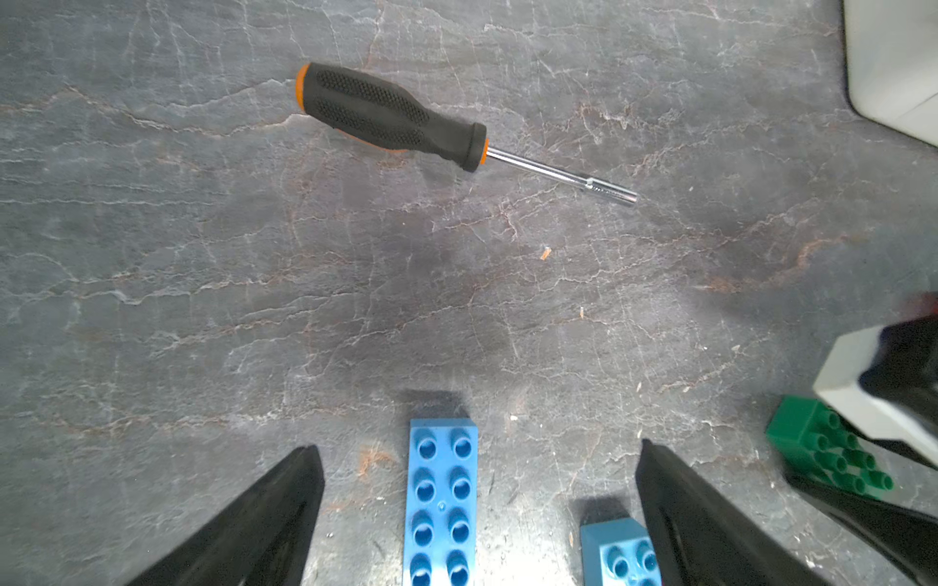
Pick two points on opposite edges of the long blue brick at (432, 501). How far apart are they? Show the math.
True size: about 3.1 cm
Opposite edges: (406, 501), (476, 503)
Apparent size = sqrt((476 - 406)^2 + (503 - 501)^2) = 70 px
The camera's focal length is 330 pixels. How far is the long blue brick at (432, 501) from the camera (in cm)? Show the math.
Distance = focal length * true size / apparent size = 330 * 3.1 / 70 = 14.6 cm
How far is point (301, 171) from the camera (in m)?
0.174
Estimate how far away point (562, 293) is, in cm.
19.4
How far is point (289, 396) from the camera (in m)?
0.157
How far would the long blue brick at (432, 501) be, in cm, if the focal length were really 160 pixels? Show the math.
Distance = focal length * true size / apparent size = 160 * 3.1 / 70 = 7.1 cm
